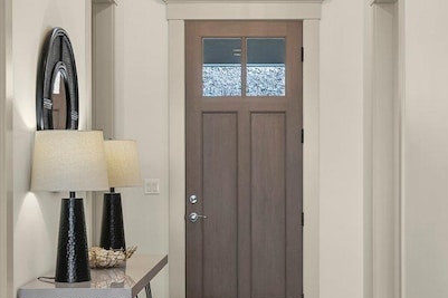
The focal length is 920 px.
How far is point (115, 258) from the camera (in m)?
4.281
